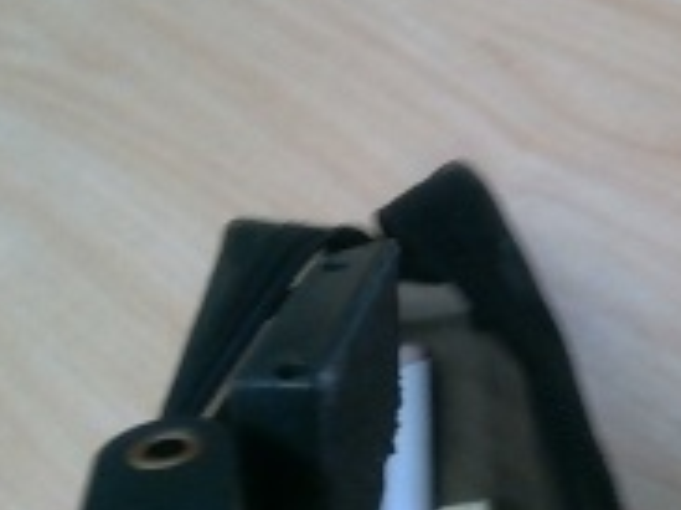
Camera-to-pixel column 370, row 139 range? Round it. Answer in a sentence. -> By my estimate, pixel column 370, row 139 is 29 cm from the camera.
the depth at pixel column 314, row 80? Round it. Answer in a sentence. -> Along the camera's viewing axis, pixel column 314, row 80 is 31 cm out.
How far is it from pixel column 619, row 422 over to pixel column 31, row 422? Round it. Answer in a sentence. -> The vector from pixel column 619, row 422 to pixel column 31, row 422 has a length of 17 cm.
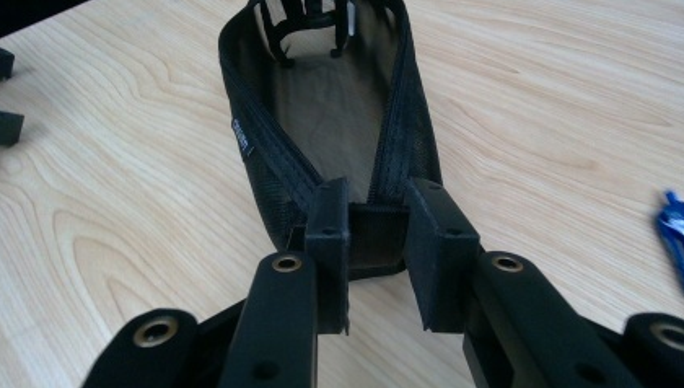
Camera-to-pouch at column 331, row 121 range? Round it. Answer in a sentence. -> By my estimate, the pouch at column 331, row 121 is 24 cm from the camera.
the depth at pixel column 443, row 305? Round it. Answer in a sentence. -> Along the camera's viewing axis, pixel column 443, row 305 is 8 cm out.
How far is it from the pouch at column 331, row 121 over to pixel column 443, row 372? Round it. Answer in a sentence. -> The vector from the pouch at column 331, row 121 to pixel column 443, row 372 has a length of 16 cm.
